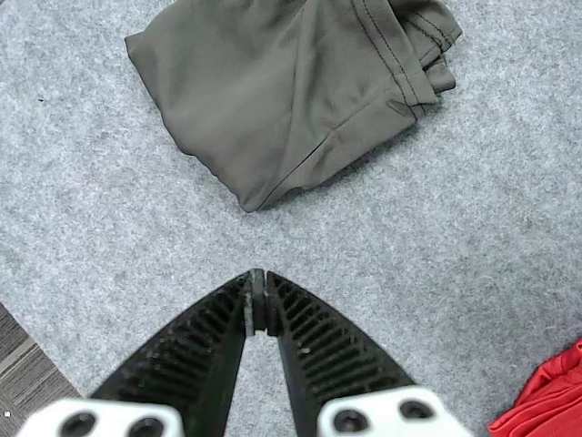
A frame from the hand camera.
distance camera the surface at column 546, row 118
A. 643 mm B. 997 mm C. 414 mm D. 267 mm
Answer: D. 267 mm
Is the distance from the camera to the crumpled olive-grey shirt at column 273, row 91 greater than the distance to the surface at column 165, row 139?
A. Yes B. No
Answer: B. No
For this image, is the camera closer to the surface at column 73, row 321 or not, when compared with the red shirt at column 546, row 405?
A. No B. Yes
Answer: A. No
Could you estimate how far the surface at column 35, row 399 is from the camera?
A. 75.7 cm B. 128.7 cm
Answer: B. 128.7 cm
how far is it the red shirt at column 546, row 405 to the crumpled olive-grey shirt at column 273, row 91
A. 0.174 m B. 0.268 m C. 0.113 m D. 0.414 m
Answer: B. 0.268 m
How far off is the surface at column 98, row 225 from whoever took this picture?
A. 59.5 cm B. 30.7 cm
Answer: B. 30.7 cm
